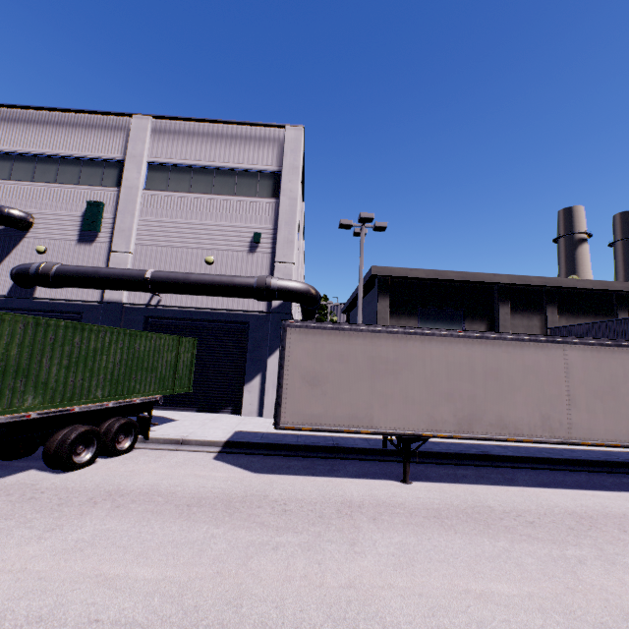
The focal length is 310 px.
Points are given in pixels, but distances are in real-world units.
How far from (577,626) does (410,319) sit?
23.0 m

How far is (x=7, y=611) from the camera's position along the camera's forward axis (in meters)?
3.56

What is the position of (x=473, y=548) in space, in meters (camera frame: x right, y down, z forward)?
(2.70, 3.99, 5.35)

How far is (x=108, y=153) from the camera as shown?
53.5 ft

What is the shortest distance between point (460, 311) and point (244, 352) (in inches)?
760

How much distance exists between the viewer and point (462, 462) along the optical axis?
10.0m

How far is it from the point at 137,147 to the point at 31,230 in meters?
6.61

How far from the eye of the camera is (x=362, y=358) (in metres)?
8.38

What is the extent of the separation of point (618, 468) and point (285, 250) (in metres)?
15.1

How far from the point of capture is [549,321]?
2584 centimetres

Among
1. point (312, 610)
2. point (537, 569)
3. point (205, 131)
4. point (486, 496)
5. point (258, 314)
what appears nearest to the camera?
point (312, 610)

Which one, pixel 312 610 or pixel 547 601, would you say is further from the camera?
pixel 547 601

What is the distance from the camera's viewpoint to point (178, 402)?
14.9 meters

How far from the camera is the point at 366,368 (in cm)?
834

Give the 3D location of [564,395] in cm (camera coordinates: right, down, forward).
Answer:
(667, 216, 839)

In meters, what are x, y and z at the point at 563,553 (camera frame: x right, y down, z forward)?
(4.25, 4.08, 5.36)

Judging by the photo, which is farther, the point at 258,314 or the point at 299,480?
the point at 258,314

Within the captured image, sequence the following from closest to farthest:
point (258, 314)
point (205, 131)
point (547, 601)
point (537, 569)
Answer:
point (547, 601)
point (537, 569)
point (258, 314)
point (205, 131)

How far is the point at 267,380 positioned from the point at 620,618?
1234cm

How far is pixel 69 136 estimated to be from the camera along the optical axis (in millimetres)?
16391

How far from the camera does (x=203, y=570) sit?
14.5 feet

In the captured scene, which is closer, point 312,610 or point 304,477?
point 312,610

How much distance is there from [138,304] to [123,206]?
199 inches
